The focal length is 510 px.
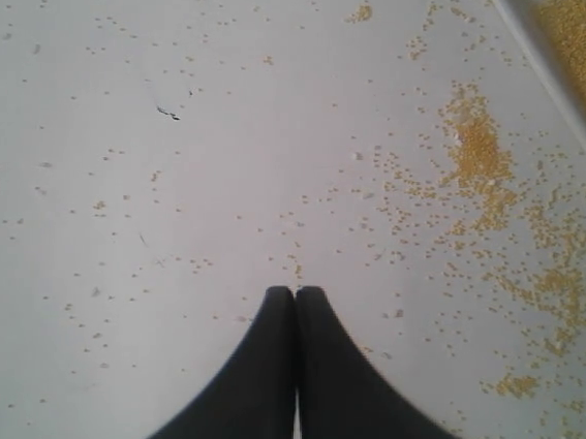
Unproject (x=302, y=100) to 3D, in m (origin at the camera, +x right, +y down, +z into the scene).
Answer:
(0.005, -0.065, 0.274)

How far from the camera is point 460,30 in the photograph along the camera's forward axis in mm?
275

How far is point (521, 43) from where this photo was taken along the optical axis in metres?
0.273

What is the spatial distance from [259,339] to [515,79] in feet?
0.789

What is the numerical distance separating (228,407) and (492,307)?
0.733 ft

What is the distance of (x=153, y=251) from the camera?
269mm

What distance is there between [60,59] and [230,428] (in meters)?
0.267

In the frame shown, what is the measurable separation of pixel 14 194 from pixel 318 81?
17.4 cm

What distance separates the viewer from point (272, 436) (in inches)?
2.56

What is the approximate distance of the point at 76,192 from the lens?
0.889 feet

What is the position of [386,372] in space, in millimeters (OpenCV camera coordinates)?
(47, 77, 265)

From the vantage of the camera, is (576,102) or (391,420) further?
(576,102)

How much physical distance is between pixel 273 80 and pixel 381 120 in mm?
63

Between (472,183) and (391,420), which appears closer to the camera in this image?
(391,420)

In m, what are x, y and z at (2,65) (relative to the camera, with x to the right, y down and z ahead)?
(-0.159, -0.084, 0.276)

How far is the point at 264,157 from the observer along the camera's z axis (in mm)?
272

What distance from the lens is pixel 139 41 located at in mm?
276

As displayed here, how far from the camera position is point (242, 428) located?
0.219ft

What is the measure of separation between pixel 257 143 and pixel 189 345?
0.111m

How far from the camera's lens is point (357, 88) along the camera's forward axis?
10.77 inches

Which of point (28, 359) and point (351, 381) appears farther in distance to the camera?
point (28, 359)
